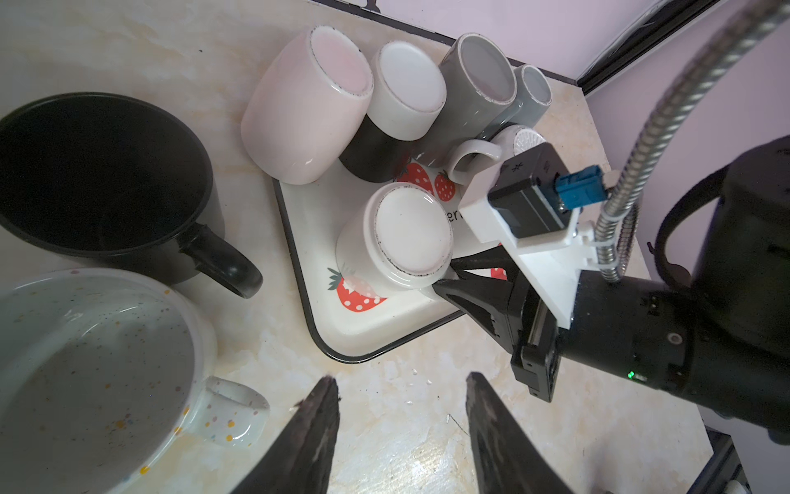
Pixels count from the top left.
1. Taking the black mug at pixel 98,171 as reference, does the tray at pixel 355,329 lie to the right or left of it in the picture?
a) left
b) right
b)
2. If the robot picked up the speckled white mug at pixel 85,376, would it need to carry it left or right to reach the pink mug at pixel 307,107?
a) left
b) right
b)
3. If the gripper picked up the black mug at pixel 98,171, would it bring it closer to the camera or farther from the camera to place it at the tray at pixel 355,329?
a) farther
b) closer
a)
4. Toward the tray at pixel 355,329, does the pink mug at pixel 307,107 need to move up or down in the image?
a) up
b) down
b)
